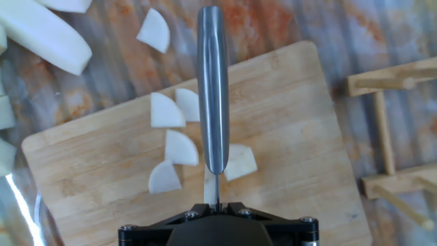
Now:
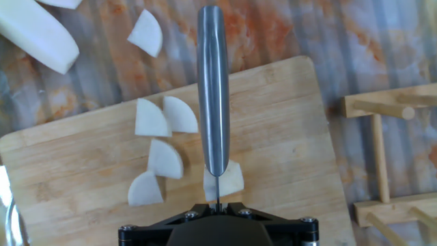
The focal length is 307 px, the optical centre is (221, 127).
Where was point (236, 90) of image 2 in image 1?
[244, 78]
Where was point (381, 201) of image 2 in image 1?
[387, 174]
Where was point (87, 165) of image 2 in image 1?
[107, 160]
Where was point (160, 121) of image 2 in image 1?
[174, 112]
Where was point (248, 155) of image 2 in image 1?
[259, 139]
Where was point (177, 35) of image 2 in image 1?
[183, 31]
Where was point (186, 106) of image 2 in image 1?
[197, 97]
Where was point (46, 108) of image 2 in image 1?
[63, 109]
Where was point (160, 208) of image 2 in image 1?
[179, 194]
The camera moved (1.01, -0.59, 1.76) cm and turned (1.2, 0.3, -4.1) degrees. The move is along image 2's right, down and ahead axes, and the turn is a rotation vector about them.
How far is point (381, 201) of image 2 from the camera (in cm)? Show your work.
Match in image 1: (387, 174)
Lens distortion: small
With the camera's turn undone = (387, 174) rotated by (-1.2, -0.3, 4.1) degrees = (382, 192)
Shift in y = 192 - 201 = -9 px, too small to triangulate
Depth ~ 32.0 cm
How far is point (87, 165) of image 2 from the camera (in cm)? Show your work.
Match in image 1: (107, 160)
Lens distortion: small
With the camera's turn undone = (107, 160) rotated by (-1.2, -0.3, 4.1) degrees = (103, 158)
Shift in x = 103 - 87 = 16 px
Pixels from centre = 103 - 221 = -118 px
Depth = (focal length * move right - pixels from centre * move ahead) / shift = (307 * 1.01 - (-118) * 1.76) / 16 = (310.07 - (-207.68)) / 16 = 517.75 / 16 = 32.4 cm
